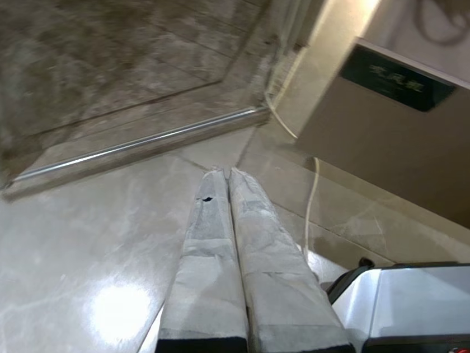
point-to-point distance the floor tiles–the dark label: 71.2 cm
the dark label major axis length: 9.7 cm
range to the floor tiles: 76.9 cm
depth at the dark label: 35.5 cm
